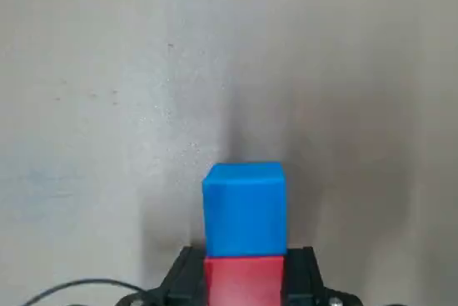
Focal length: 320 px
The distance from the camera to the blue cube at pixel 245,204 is 13cm.
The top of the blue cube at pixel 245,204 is 4cm above the table.
